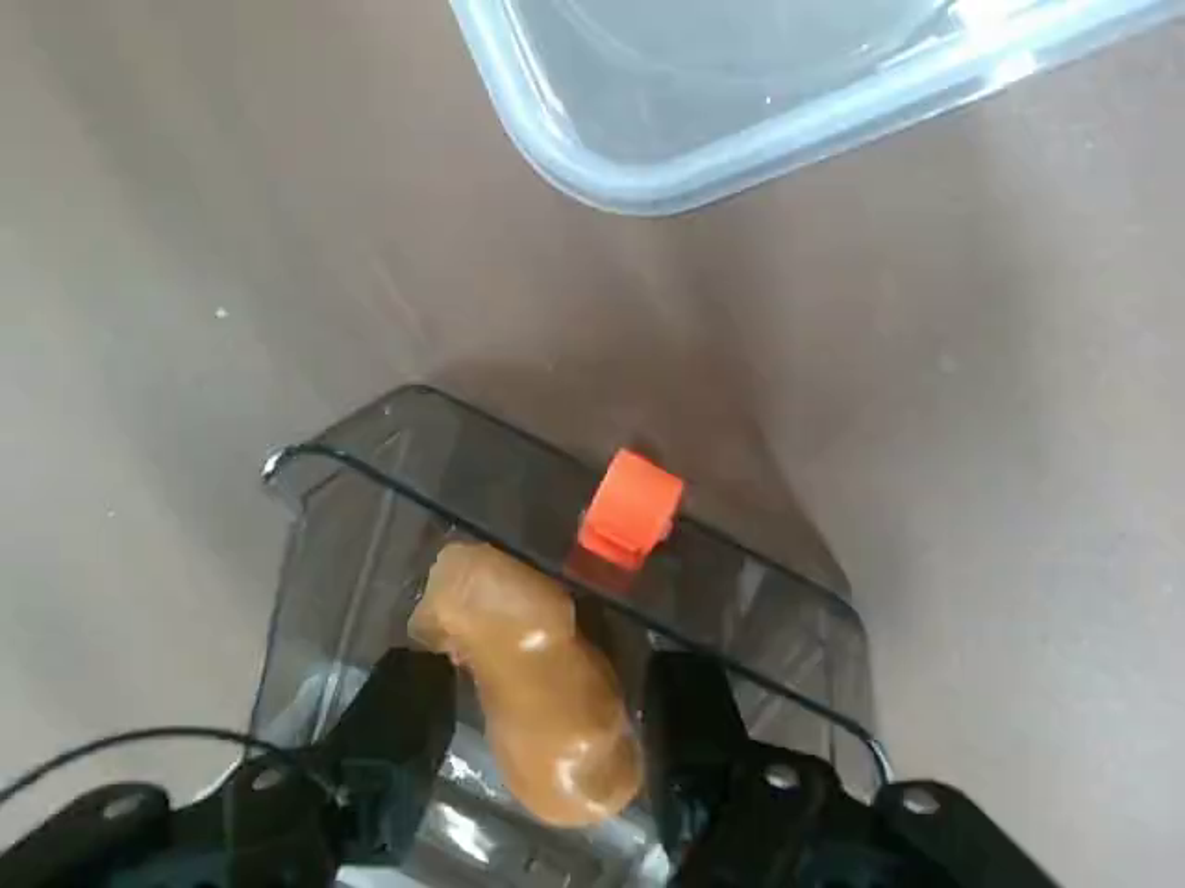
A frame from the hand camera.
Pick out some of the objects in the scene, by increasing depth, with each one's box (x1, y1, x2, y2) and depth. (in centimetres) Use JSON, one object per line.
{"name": "clear plastic lid", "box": [452, 0, 1185, 215], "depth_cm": 13.3}
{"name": "orange plastic clip", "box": [578, 450, 685, 572], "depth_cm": 13.6}

